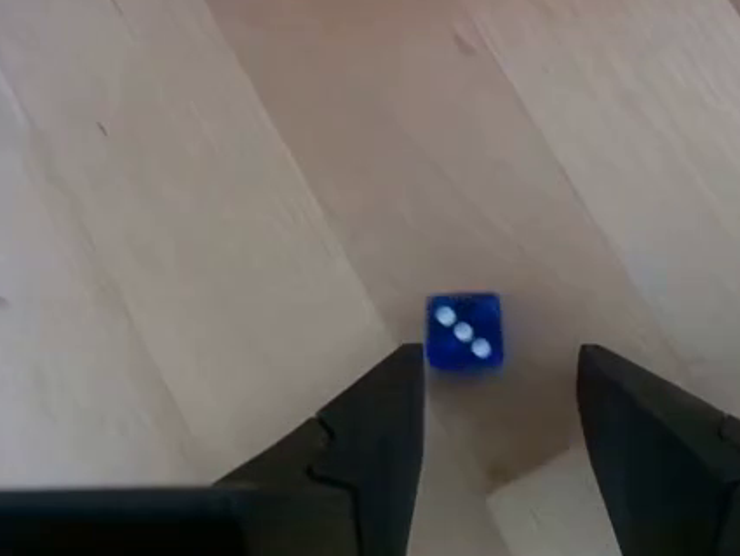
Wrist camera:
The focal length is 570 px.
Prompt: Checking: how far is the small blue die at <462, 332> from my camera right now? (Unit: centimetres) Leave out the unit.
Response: 10.4

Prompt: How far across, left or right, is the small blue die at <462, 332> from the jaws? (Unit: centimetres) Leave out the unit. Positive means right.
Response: -0.9

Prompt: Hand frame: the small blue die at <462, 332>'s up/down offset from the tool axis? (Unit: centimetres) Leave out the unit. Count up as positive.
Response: 1.0

